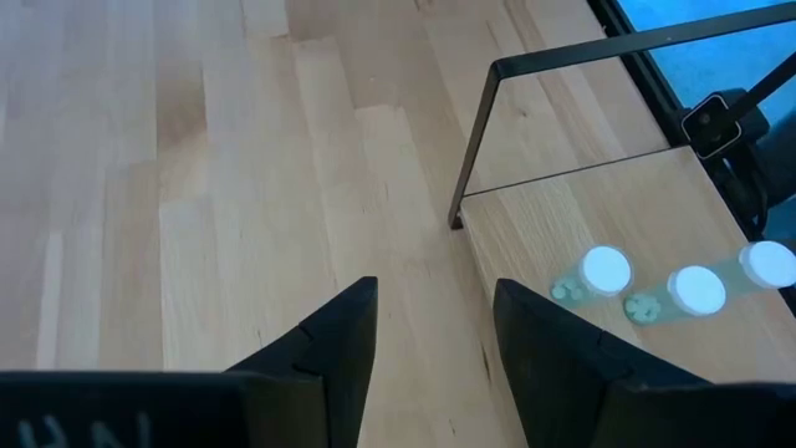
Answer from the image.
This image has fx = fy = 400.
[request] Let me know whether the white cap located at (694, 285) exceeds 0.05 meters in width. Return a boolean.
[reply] false
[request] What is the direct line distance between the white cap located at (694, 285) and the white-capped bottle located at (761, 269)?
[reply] 0.042 meters
